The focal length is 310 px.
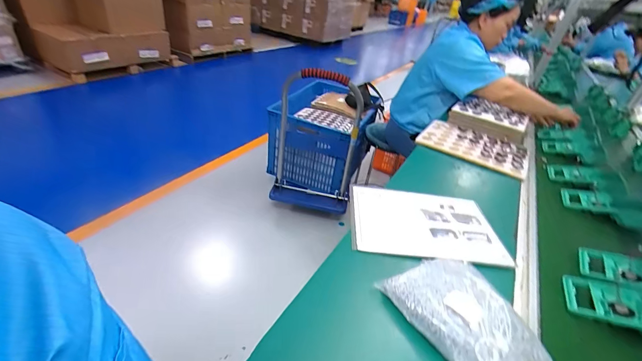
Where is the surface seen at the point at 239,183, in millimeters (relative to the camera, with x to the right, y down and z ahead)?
(-533, 17, 2009)

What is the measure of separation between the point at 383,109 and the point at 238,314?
145.6cm

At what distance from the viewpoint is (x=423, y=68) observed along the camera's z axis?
1.333 metres

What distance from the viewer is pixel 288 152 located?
156.7 centimetres

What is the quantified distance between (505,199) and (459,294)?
1.414ft

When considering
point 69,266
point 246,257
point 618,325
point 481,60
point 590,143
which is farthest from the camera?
point 246,257

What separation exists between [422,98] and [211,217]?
1.467 meters

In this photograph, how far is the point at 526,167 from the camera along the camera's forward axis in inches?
36.33

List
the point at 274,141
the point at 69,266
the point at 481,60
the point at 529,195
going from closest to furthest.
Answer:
the point at 69,266 → the point at 529,195 → the point at 481,60 → the point at 274,141

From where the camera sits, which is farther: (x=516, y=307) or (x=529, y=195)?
(x=529, y=195)

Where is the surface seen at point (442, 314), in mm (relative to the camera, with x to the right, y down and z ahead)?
(170, 188, 433)

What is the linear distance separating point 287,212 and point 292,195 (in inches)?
7.94

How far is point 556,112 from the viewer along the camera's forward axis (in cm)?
115.1

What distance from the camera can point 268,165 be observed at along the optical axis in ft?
5.598

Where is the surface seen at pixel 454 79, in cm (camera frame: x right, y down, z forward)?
(55.1, -41.7, 127.5)

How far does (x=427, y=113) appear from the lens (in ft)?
4.407

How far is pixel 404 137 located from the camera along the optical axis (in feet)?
4.838

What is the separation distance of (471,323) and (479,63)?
1109 millimetres

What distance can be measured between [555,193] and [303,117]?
1.124 m

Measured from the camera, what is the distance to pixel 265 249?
1.843m

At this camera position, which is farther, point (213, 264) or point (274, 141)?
point (213, 264)

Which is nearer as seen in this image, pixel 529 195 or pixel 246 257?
pixel 529 195

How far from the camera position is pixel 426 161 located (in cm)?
87.9
